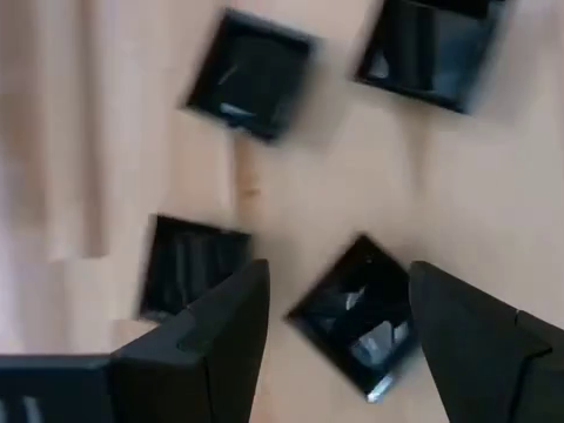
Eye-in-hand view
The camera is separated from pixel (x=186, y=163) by 24 cm.
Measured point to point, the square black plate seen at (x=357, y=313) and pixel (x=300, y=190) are 7 cm apart.
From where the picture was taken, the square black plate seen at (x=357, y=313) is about 19 cm away.
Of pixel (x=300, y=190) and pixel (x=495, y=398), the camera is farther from pixel (x=300, y=190).
